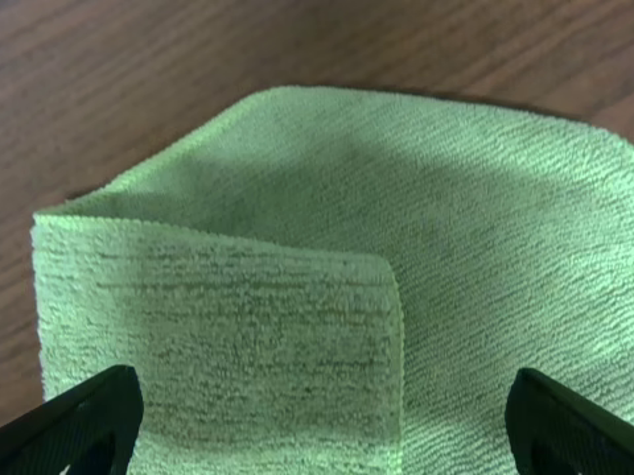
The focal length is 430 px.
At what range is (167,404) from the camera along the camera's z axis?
0.426ft

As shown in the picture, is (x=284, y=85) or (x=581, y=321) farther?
(x=284, y=85)

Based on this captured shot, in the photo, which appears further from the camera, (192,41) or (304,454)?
(192,41)

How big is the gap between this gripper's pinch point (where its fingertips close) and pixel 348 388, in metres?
0.032

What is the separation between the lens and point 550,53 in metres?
0.145

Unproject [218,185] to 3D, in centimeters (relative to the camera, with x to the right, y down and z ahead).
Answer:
(-3.3, -1.8, 14.4)

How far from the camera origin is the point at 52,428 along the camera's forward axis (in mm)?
67

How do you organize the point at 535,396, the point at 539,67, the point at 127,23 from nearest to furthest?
the point at 535,396
the point at 539,67
the point at 127,23

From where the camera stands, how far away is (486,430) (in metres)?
0.125

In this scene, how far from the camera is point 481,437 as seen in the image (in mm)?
125

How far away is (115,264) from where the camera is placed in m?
0.133

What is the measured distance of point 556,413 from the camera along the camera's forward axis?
0.248 ft

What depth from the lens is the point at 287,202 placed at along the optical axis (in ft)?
0.466

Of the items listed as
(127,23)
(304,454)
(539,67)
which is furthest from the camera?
(127,23)

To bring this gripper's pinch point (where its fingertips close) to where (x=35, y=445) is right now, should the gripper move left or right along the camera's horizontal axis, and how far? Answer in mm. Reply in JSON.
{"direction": "left", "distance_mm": 41}

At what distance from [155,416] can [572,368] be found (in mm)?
126

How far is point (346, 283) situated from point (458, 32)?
3.90 inches

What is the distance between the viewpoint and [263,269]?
0.128m

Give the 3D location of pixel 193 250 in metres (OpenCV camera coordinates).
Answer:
(-0.037, 0.004, 0.130)

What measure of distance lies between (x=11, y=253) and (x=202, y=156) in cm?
8.3

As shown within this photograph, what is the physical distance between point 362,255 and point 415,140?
0.134 feet

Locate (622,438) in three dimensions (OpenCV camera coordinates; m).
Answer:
(0.045, 0.030, 0.063)

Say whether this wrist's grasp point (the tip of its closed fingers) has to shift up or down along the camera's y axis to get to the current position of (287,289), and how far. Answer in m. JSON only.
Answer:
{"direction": "up", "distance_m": 0.019}

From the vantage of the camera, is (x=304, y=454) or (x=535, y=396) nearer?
(x=535, y=396)

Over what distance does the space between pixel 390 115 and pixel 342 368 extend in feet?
0.265

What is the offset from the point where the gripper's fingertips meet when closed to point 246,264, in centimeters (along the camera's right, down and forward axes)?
(-2.1, -2.6, 3.3)

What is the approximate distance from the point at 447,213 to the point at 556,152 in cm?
3.7
